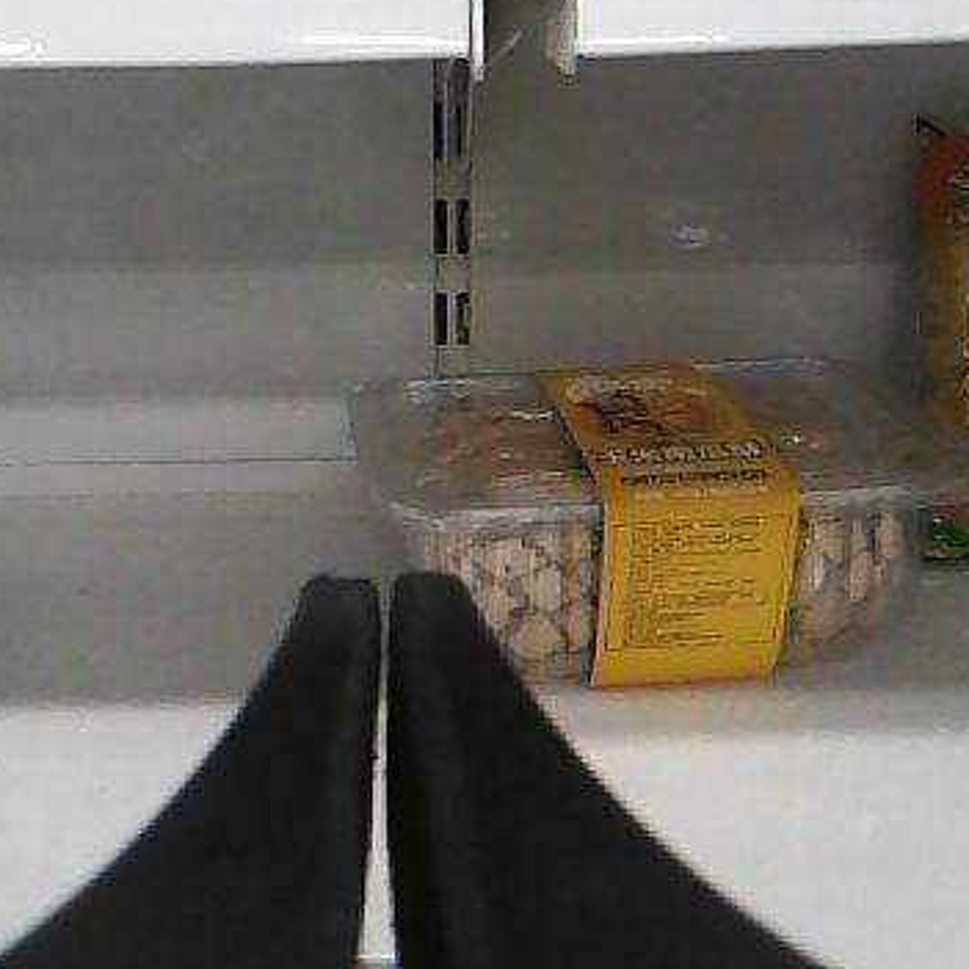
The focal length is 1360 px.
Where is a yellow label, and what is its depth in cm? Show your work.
Pixel: (697, 490)
Opposite edges: (605, 531), (798, 498)
Size in the image = √((798 - 605)² + (531 - 498)²) = 196 px
Physical size ≈ 7.1 cm
Distance from the camera = focal length · physical size / size in the image = 1360 · 7.1 / 196 = 49.3 cm
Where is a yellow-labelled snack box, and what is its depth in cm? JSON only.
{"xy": [476, 467], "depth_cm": 53.7}
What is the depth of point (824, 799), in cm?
47.1
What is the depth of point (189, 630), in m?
0.595
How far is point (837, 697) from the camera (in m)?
0.528
